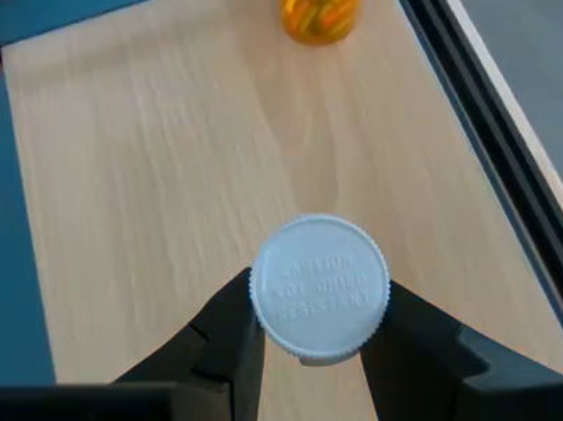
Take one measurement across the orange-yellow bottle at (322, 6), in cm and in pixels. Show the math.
Physical span ≈ 3.6 cm
Endpoints: (280, 6), (357, 6)
Span in pixels = 357 - 280 = 77 px
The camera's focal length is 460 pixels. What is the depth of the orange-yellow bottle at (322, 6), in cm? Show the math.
Distance = focal length × physical span / span in pixels = 460 × 3.6 / 77 = 21.5 cm
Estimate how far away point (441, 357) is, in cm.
6.6
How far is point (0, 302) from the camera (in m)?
0.34
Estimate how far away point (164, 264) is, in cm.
19.2
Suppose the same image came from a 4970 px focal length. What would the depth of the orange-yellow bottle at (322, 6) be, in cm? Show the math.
Distance = focal length × physical span / span in pixels = 4970 × 3.6 / 77 = 232.4 cm
